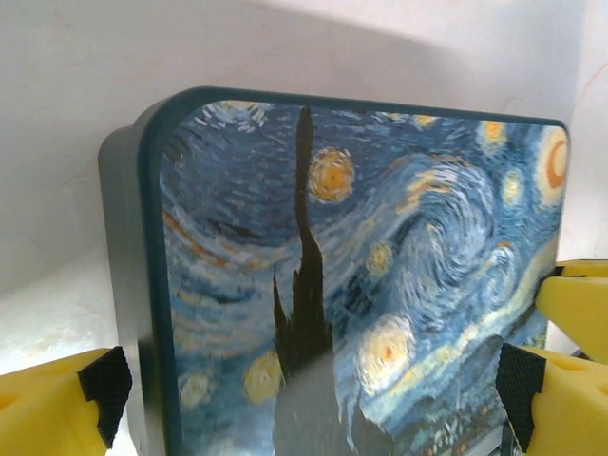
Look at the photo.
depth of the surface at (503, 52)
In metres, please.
0.250 metres

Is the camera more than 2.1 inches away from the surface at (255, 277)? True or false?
true

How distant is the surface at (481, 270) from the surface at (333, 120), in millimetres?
83 millimetres

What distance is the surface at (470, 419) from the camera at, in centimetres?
14.9 centimetres

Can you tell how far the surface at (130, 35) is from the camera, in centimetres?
12.0 centimetres

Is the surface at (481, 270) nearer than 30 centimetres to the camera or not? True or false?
true

